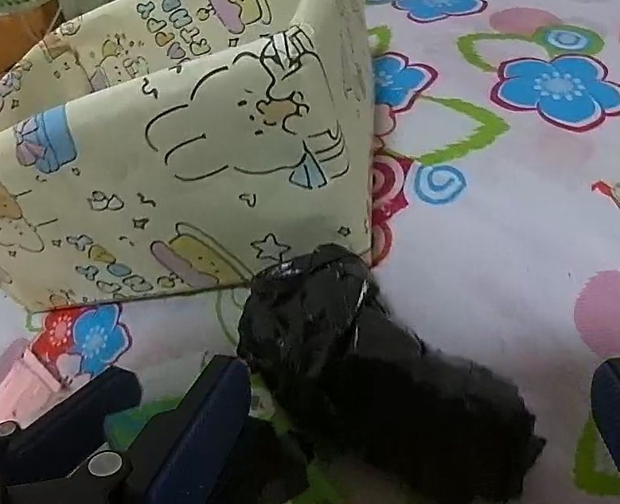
- the point at (x=216, y=424) depth: 10cm
- the point at (x=101, y=292) depth: 21cm
- the point at (x=383, y=60) depth: 30cm
- the point at (x=84, y=155) depth: 15cm
- the point at (x=243, y=133) depth: 14cm
- the point at (x=241, y=277) depth: 19cm
- the point at (x=299, y=165) distance from viewpoint: 15cm
